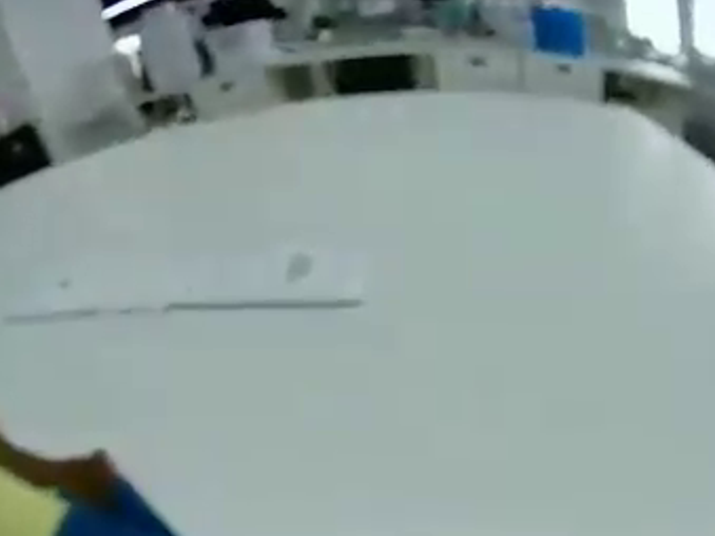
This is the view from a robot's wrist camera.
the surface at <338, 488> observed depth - 14.3 centimetres
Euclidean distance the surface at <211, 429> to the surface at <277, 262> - 13.4 centimetres
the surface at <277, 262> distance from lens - 28.3 centimetres
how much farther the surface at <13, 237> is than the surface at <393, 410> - 30.8 centimetres
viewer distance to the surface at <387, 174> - 40.2 centimetres
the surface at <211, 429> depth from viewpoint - 17.0 centimetres
